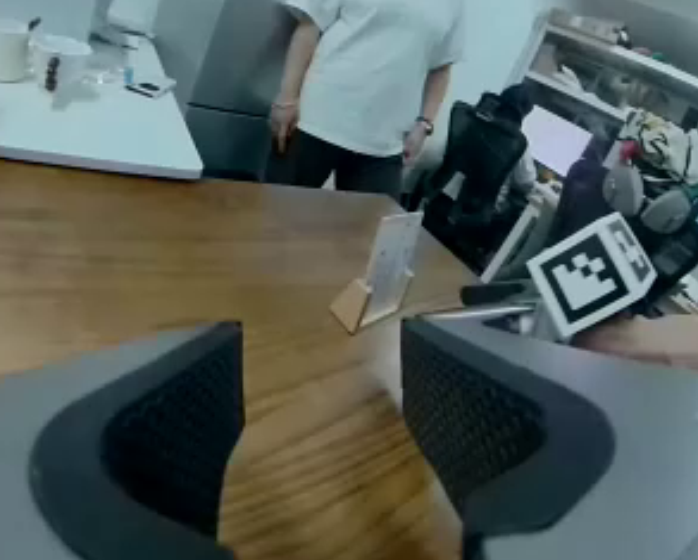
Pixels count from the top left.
Q1. What depth does the camera see pixel <17, 20> at (inches)?
A1. ~14.9 inches

Q2. What depth does the camera see pixel <25, 256> at (inches)?
A2. ~11.2 inches

Q3. What depth does the camera see pixel <420, 272> at (inches)?
A3. ~25.6 inches

Q4. What depth does the camera see pixel <503, 106> at (inches)?
A4. ~68.7 inches

